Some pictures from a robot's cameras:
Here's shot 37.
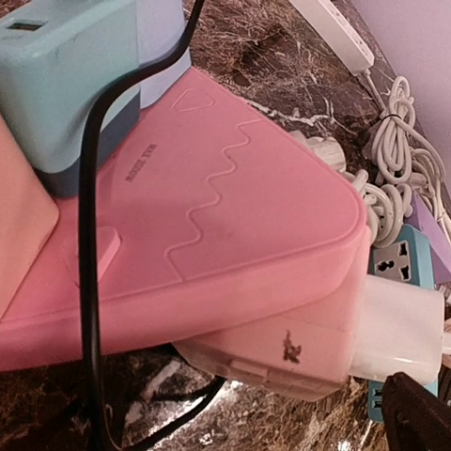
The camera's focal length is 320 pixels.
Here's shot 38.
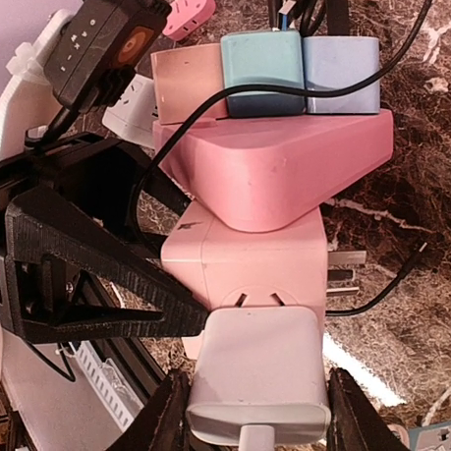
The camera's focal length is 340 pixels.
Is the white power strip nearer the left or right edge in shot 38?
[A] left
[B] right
A
